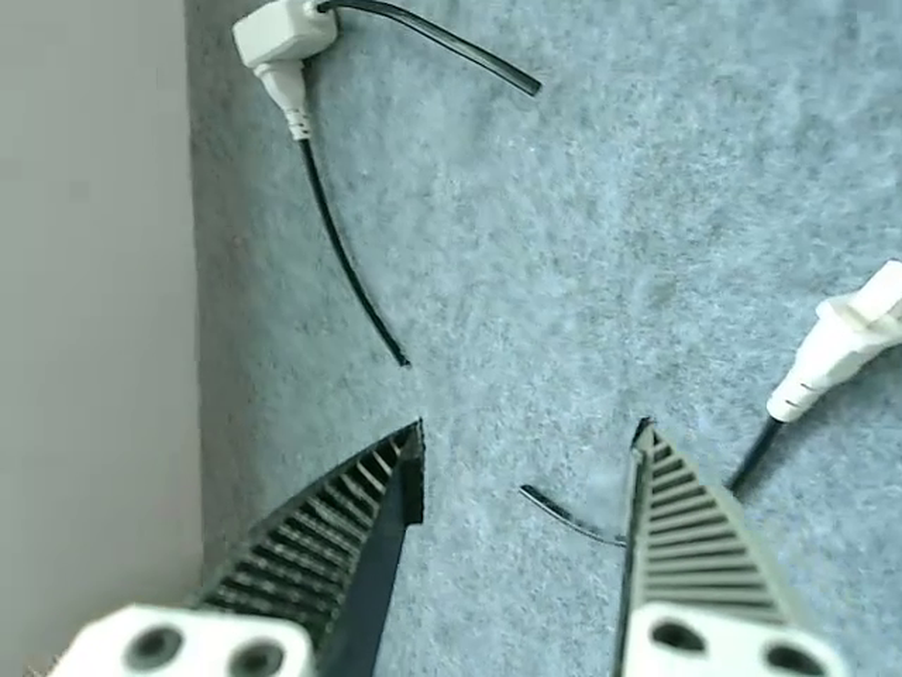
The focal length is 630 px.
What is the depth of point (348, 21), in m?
0.28
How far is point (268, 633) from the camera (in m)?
0.07
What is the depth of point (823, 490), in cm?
17.3
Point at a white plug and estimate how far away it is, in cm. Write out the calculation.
Position in the image: (860, 325)
Endpoints: (817, 314), (858, 370)
Apparent span = √((858 - 817)² + (370 - 314)²) = 69 px
True span ≈ 1.6 cm
Distance from the camera = focal length × true span / apparent span = 630 × 1.6 / 69 = 14.6 cm
